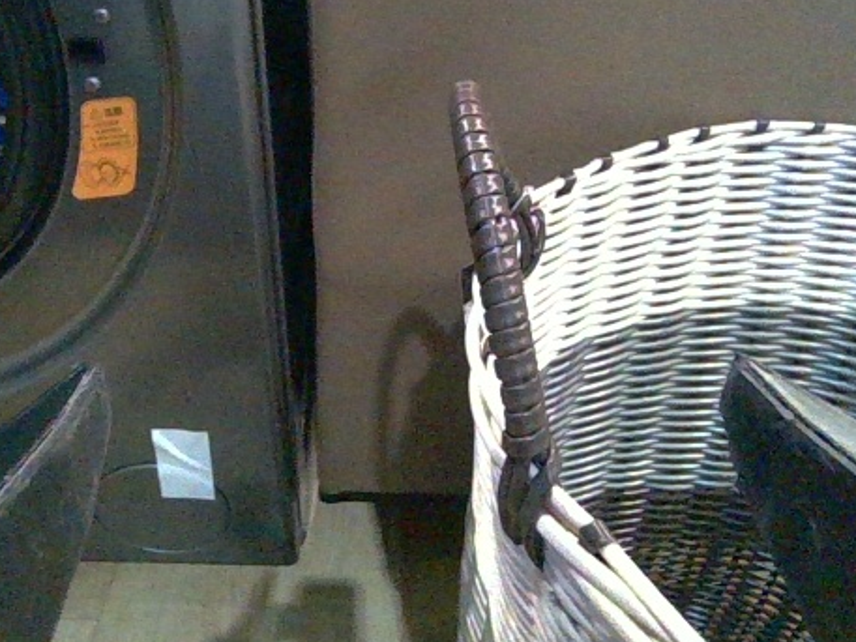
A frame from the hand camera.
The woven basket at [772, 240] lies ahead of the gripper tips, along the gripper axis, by 293 millimetres.
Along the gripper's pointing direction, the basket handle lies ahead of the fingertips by 98 millimetres.
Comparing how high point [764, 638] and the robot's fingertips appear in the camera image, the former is lower.
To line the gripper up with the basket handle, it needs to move 36 millimetres right.
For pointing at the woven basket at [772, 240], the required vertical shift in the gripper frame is down.
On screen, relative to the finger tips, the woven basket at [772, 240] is higher.
